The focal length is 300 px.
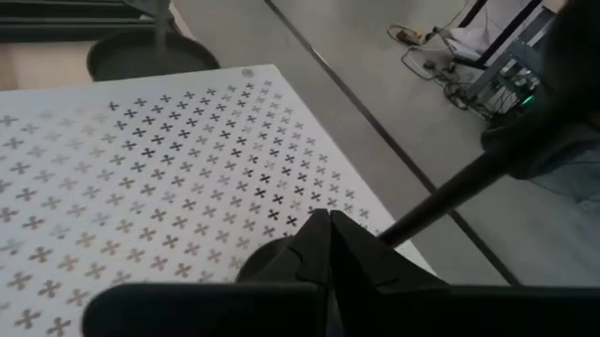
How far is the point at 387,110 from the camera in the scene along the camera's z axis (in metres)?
2.151

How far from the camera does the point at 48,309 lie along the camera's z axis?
0.119 m

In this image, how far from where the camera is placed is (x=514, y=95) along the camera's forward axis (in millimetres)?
2370

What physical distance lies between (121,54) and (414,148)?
6.313ft

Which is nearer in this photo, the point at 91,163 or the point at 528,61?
the point at 91,163

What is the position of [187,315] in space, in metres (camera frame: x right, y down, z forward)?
(-0.013, 0.017, 0.035)

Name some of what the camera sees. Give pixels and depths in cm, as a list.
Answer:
- black candle stick holder [450, 196]: 6.7 cm

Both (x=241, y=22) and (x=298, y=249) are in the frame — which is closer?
(x=298, y=249)

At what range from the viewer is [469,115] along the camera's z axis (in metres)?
2.503

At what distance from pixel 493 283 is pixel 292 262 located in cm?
183.7

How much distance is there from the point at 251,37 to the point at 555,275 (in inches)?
94.20

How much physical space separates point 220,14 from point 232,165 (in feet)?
7.858

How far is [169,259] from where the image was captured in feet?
0.471

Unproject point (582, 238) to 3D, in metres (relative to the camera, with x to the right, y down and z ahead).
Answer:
(1.859, 0.447, 2.004)

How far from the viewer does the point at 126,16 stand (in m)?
0.459

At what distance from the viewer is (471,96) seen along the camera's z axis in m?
2.631

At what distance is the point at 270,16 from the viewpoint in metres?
2.439
